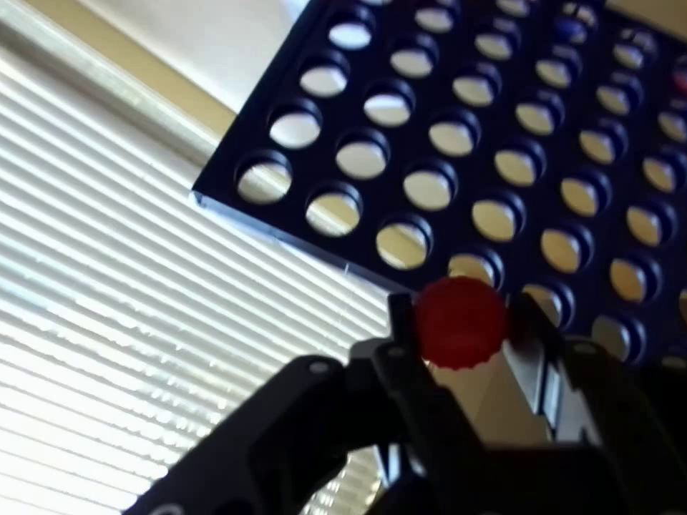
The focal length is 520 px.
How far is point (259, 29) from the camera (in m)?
0.51
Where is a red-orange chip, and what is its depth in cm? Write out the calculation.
Position in the image: (461, 313)
Edge pixels: (458, 277), (464, 367)
Apparent size = √((464 - 458)² + (367 - 277)²) = 90 px
Physical size ≈ 2.6 cm
Distance = focal length · physical size / apparent size = 520 · 2.6 / 90 = 15.0 cm
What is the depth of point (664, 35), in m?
0.29
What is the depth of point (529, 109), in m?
0.26
